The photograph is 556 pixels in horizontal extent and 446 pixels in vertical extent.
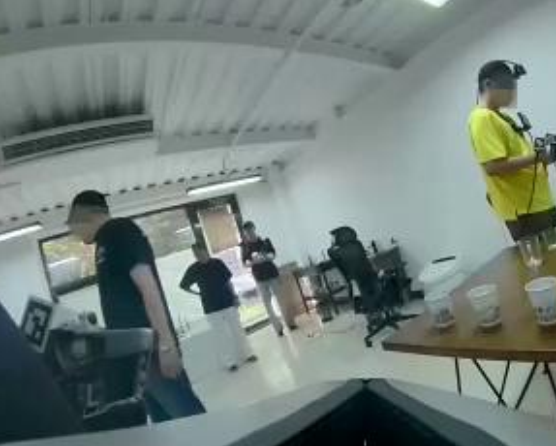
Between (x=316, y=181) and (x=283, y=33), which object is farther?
(x=316, y=181)

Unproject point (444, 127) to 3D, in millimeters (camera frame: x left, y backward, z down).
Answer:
(-1669, -2613, -1035)

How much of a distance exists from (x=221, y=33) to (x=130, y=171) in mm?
2870

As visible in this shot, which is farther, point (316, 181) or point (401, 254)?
point (316, 181)

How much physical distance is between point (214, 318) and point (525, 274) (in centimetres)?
340.2

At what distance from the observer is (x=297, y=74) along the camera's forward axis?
3.075 m

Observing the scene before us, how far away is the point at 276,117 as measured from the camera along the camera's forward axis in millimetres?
3987

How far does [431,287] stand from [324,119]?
121.58 inches

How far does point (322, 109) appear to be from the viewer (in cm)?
407.7

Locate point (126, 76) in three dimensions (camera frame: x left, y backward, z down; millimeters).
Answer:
(1365, -2437, -1248)

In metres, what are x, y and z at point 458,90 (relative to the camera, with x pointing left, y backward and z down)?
(-1.693, -2.372, -1.362)

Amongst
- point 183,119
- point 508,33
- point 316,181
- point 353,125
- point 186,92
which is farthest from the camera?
point 316,181

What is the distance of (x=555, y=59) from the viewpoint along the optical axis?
58.38 inches

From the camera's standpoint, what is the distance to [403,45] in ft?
9.251

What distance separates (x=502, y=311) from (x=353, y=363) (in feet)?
6.748

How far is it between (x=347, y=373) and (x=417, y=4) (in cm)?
339.6

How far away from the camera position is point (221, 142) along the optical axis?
4004 mm

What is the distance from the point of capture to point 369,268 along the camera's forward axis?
2553 millimetres

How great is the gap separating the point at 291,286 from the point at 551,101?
186.69 inches

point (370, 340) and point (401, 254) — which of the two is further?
point (401, 254)

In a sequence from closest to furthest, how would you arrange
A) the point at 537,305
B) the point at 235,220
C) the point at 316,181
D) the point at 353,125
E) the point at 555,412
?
the point at 537,305 < the point at 555,412 < the point at 353,125 < the point at 316,181 < the point at 235,220

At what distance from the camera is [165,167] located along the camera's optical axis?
461.2 cm

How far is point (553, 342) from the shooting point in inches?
14.12
